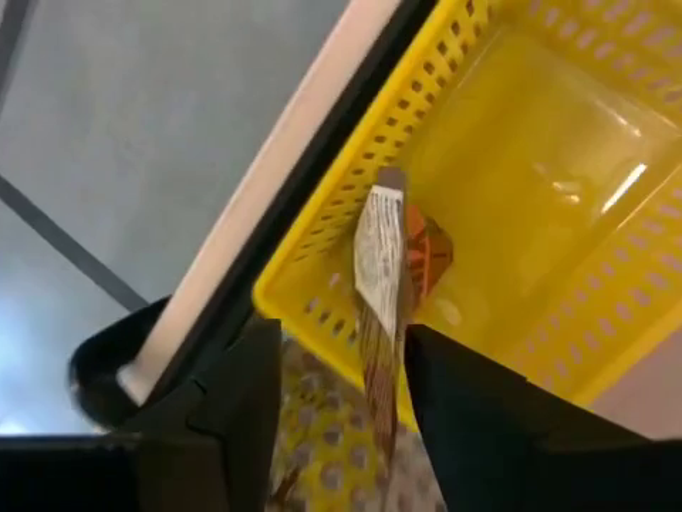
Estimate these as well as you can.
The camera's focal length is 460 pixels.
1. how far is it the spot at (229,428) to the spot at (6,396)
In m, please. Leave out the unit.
1.999
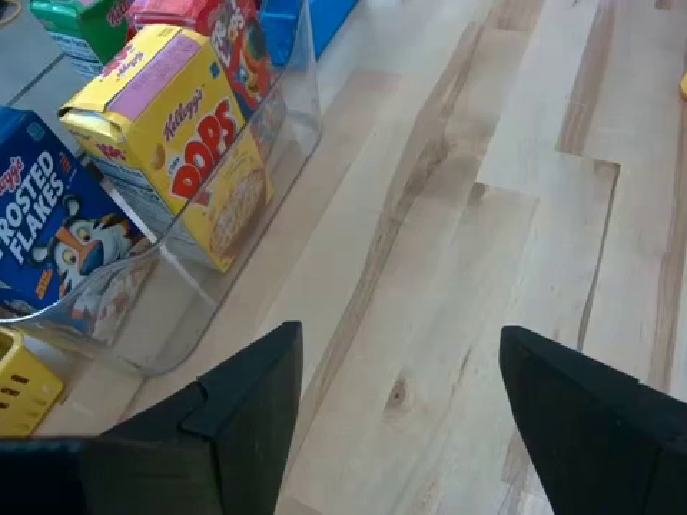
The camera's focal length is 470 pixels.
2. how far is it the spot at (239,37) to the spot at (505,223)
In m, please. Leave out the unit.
0.203
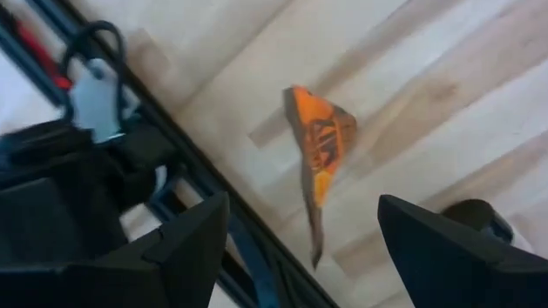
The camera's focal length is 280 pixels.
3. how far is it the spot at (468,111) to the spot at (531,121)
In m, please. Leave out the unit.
0.041
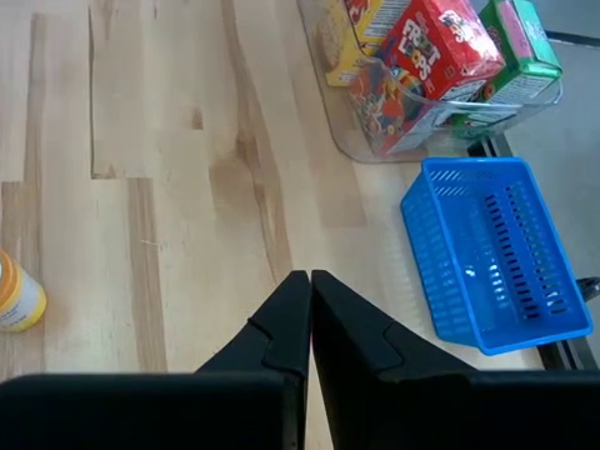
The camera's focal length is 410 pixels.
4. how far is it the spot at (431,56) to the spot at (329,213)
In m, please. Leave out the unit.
0.143
